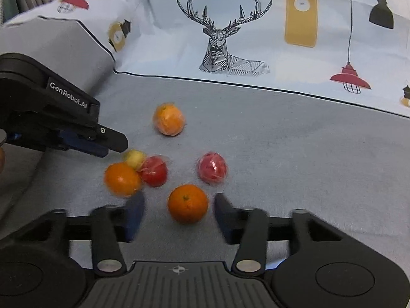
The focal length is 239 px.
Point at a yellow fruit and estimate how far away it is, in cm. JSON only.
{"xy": [134, 159], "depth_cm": 26.3}
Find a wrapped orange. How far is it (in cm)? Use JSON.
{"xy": [169, 118], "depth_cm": 28.7}
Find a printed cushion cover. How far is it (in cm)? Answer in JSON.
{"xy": [260, 25], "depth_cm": 38.6}
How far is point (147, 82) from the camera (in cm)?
40.5
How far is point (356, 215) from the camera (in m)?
0.18
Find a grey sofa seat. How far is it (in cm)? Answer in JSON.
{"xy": [308, 158], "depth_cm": 24.5}
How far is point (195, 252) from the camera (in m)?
0.20
